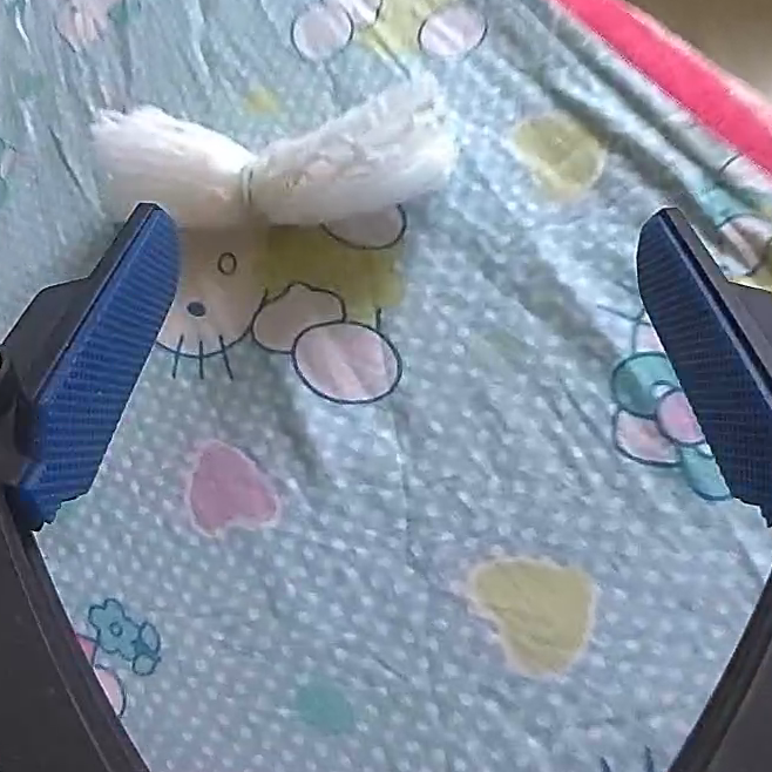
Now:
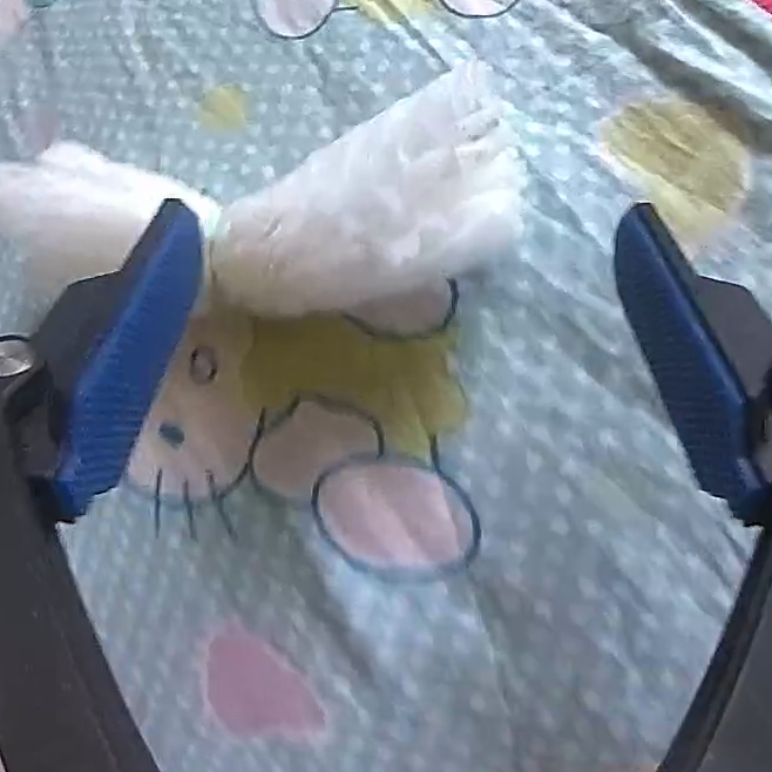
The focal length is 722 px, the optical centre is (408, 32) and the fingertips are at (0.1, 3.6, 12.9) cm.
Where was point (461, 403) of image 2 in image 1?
[400, 289]
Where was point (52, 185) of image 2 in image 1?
[141, 127]
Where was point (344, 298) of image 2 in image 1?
[329, 218]
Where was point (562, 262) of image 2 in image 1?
[475, 206]
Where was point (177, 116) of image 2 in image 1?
[228, 104]
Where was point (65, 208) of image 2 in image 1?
[150, 143]
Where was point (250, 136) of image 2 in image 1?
[279, 120]
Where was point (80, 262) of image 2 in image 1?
[153, 185]
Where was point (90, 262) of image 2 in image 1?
[162, 182]
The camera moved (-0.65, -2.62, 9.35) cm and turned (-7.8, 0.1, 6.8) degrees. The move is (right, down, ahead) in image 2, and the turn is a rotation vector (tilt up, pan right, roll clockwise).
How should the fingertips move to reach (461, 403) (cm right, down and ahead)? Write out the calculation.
Match in image 1: (400, 289)
Lens distortion: too large to triangulate
Depth ≈ 13.6 cm
Right of the camera ≈ 1.1 cm
Down from the camera ≈ 7.7 cm
From the fingertips = (right, down, depth) - fingertips = (1.1, 7.7, 13.6) - (0.1, 3.6, 12.9) = (1.0, 4.1, 0.7) cm
Between the fingers? no
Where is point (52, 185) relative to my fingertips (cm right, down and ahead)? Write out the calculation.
Match in image 1: (141, 127)
Lens distortion: noticeable, but triangulation still works here
Corrected for the turn = (141, 127) rotated by (7.8, -0.1, -6.8) degrees = (150, 59)
Shift in y = 59 - 185 = -126 px
Pixels from centre = 59 - 32 = 27 px
Depth = (focal length * move down - pixels from centre * move ahead) / shift = (722 * (-2.62) - 27 * 9.35) / (-126) = (-1891.64 - 252.45) / (-126) = -2144.09 / (-126) = 17.0 cm
Right of the camera ≈ -9.4 cm
Down from the camera ≈ 4.0 cm
From the fingertips = (right, down, depth) - fingertips = (-9.4, 4.0, 17.0) - (0.1, 3.6, 12.9) = (-9.5, 0.4, 4.1) cm
Between the fingers? no
